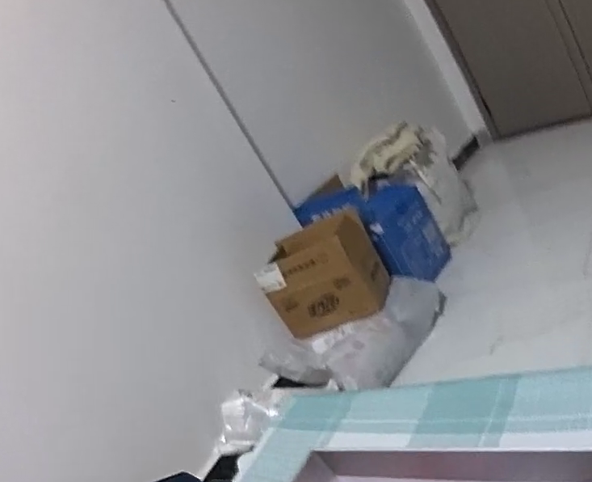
(1) Estimate depth: the spot at pixel (345,290).
Solution: 1.19 m
(2) Give me the range from the camera to the spot at pixel (325,203).
Solution: 1.42 m
(3) Let me know the depth of the spot at pixel (227,166).
Solution: 1.38 m
(4) Give the depth of the spot at pixel (363,127) relative to the camera.
Solution: 1.85 m
(5) Compute the depth of the spot at pixel (191,438) in camera coordinates.
Solution: 1.12 m
(6) Estimate the real-world distance between the spot at pixel (345,290) and the spot at pixel (340,274).
Solution: 0.04 m
